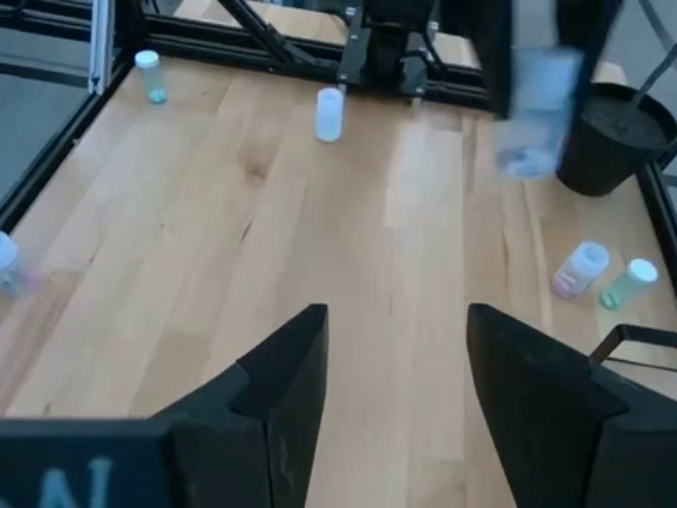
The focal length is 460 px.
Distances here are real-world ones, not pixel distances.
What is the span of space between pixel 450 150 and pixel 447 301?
0.233 metres

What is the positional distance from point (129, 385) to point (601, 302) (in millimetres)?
474

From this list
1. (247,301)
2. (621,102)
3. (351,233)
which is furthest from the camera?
(621,102)

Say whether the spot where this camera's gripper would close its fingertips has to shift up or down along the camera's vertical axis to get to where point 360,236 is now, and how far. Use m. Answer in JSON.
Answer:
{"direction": "up", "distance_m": 0.037}

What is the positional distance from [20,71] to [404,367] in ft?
7.280

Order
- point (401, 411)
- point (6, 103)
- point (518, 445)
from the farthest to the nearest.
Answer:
point (6, 103), point (401, 411), point (518, 445)

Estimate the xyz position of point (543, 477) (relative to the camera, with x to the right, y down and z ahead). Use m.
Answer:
(0.034, 0.037, 0.073)

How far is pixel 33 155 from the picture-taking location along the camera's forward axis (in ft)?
5.374

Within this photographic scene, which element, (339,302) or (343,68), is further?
(343,68)

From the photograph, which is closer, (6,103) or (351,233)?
(351,233)

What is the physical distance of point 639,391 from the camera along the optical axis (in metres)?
0.066

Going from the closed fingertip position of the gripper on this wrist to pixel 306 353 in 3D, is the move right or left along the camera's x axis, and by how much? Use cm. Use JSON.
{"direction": "left", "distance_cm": 2.1}

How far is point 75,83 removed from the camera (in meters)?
1.900

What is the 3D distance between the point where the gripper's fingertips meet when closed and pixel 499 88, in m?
0.161

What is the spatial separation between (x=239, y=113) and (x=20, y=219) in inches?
11.03

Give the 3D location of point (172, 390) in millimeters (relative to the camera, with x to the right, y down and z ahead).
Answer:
(-142, 116, 397)

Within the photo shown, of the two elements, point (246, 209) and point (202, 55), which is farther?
point (202, 55)

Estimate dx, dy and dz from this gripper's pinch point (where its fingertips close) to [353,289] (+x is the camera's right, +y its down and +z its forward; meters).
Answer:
(0.001, 0.019, 0.358)

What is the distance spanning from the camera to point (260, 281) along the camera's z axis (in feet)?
1.525

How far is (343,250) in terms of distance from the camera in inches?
19.52

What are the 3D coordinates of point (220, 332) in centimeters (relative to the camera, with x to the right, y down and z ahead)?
(-10.9, 7.3, 43.1)

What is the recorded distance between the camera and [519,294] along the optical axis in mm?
480

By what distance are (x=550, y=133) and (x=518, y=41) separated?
0.163ft

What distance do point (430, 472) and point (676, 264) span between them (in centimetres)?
37.9

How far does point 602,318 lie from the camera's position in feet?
1.540

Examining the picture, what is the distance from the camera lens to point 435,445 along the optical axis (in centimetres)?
38.4

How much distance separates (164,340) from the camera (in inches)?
16.63
